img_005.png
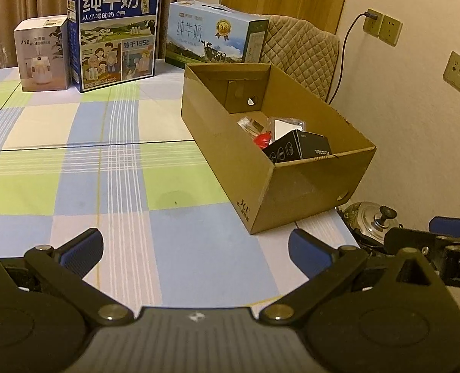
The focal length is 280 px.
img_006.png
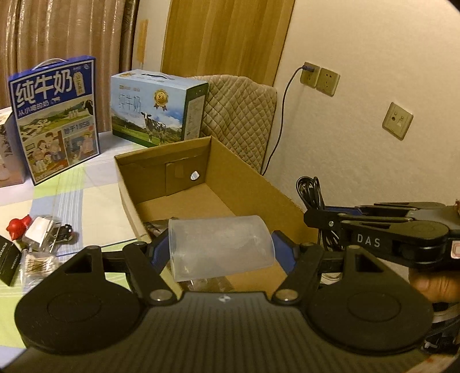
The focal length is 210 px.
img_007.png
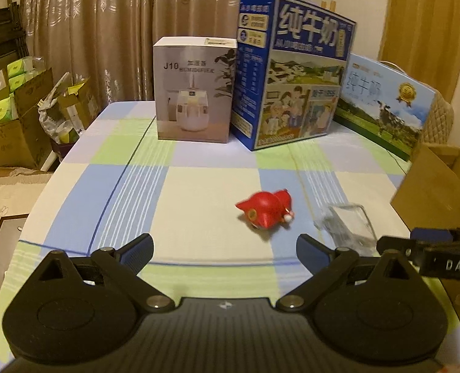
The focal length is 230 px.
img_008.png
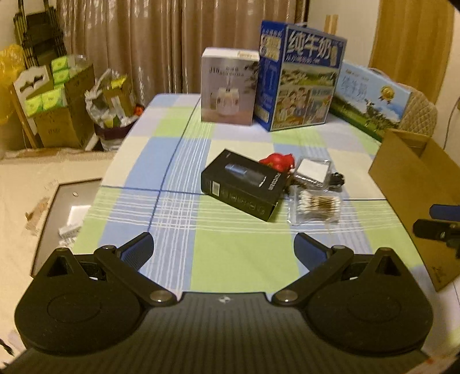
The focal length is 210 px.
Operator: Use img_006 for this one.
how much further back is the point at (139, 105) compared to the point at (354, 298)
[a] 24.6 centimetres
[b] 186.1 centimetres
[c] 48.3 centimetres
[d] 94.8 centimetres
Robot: [c] 48.3 centimetres
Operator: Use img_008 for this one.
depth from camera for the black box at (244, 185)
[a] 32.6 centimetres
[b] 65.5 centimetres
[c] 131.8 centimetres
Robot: [a] 32.6 centimetres
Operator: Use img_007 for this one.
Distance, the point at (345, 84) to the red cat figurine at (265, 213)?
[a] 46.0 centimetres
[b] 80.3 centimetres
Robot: [a] 46.0 centimetres
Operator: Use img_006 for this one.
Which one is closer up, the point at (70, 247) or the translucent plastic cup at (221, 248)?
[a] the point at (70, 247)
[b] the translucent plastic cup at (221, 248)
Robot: [b] the translucent plastic cup at (221, 248)
